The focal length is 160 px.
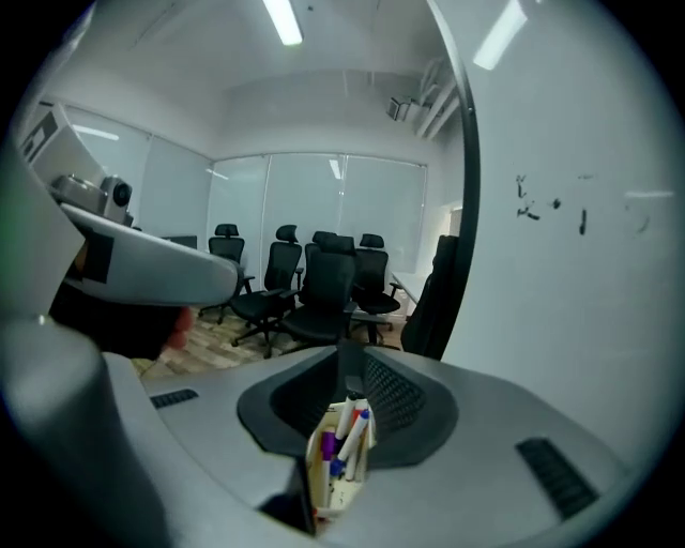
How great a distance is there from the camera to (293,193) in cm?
207.5

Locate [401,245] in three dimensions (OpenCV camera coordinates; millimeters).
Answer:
(759, -330, 2131)

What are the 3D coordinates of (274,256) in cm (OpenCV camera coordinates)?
(-76.3, -14.4, 164.6)

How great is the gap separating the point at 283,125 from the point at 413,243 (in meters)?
2.580

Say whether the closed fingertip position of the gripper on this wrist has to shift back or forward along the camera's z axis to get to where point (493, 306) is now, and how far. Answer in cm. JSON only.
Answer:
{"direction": "back", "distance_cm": 2.7}

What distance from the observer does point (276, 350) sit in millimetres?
1415

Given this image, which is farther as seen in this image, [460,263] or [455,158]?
[455,158]

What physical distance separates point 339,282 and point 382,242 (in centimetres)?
93.3

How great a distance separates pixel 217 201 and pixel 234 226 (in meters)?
0.807

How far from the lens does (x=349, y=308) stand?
1.124 metres

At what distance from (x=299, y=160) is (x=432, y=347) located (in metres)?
2.548

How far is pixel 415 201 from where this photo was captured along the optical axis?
6.548 ft

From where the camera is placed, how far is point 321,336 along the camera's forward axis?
1066mm

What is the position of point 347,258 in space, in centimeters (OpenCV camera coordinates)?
(1.1, -10.3, 145.9)

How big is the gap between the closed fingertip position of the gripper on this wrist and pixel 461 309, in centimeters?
10.2

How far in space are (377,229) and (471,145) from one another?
2.088 m

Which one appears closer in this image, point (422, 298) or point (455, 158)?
point (422, 298)

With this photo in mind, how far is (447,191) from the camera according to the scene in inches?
70.17

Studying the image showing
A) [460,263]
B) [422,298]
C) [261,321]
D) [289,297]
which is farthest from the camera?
[261,321]

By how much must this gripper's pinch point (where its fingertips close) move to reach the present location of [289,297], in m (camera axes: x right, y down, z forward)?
(-0.441, 0.163, 1.132)

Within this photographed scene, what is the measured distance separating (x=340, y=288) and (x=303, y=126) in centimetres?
232.8

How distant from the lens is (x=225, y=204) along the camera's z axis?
2.148 m

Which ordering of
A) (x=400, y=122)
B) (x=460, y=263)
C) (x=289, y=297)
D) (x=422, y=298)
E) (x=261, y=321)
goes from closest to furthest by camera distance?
1. (x=460, y=263)
2. (x=422, y=298)
3. (x=289, y=297)
4. (x=261, y=321)
5. (x=400, y=122)

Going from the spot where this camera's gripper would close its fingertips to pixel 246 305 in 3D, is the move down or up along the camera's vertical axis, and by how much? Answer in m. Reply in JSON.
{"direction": "down", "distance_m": 0.258}

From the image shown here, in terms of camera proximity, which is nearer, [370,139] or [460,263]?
[460,263]

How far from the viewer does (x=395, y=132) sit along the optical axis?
1.811m

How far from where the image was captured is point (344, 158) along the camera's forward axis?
194.4 cm
